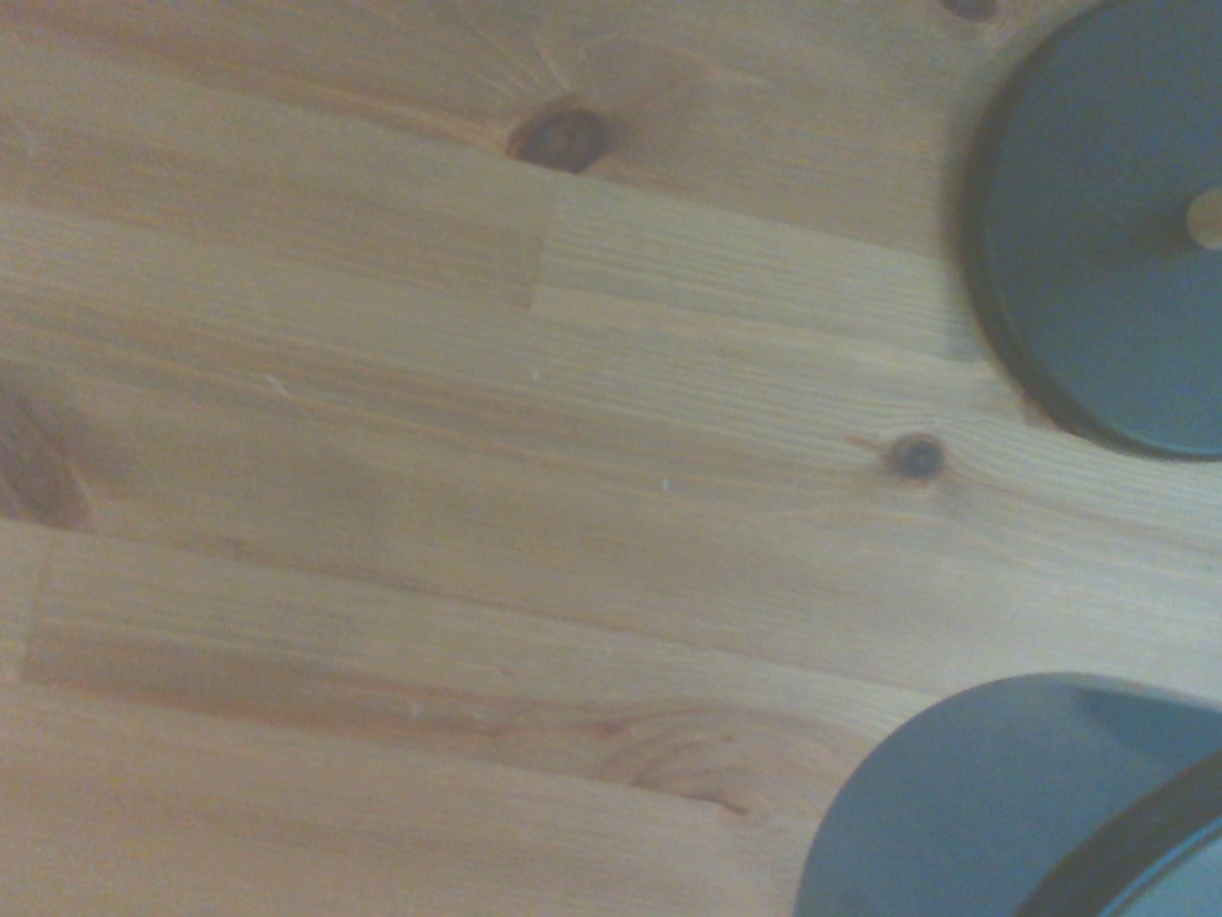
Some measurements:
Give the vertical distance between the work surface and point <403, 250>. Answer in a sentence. Its height is 0 mm.
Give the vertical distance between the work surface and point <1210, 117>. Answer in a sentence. Its height is 16 mm.
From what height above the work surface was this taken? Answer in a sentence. It's 360 mm up.
